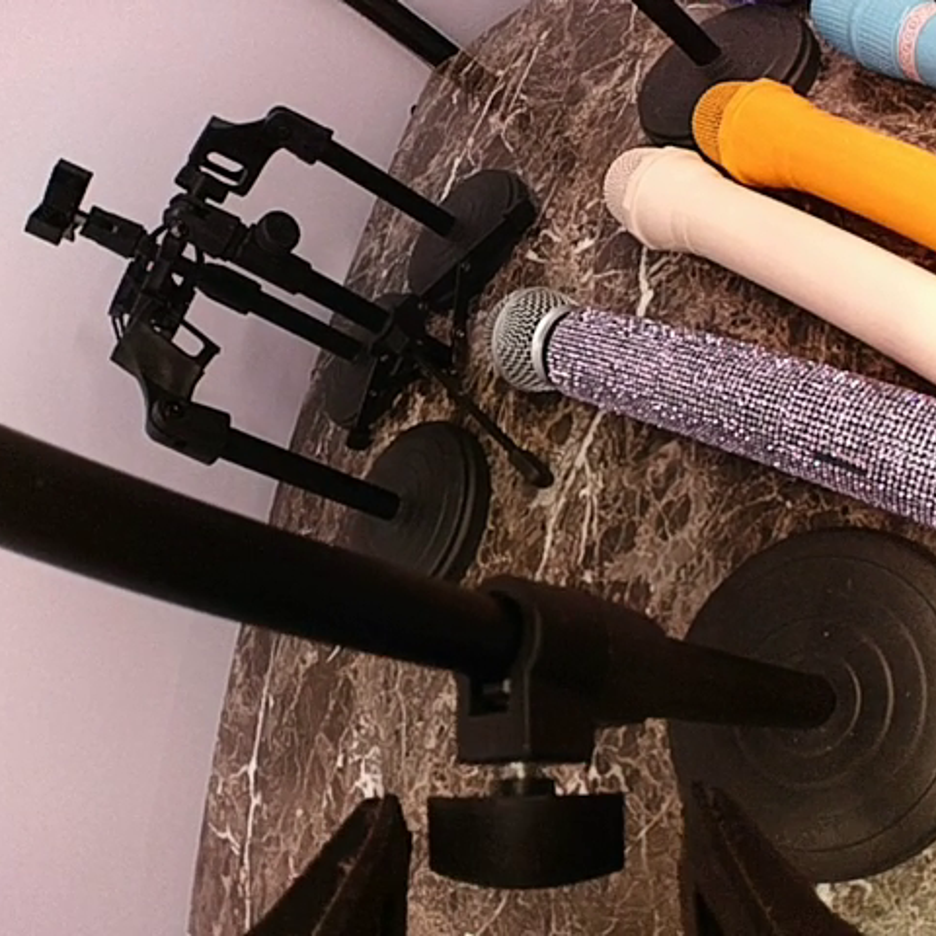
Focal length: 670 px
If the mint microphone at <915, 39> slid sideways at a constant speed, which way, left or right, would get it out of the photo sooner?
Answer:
Right
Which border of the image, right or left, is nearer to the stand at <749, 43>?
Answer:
Right
